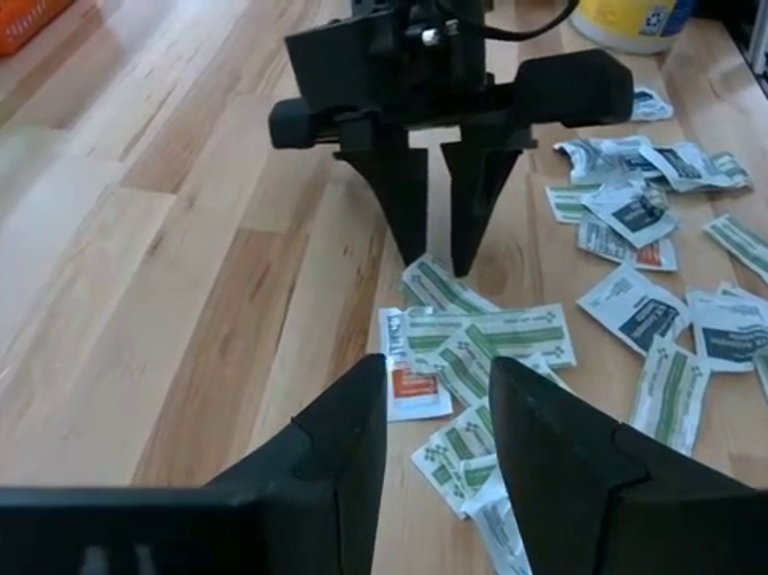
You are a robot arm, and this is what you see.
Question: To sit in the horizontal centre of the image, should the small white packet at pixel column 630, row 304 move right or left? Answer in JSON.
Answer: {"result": "left"}

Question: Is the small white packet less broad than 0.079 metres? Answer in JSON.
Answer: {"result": true}

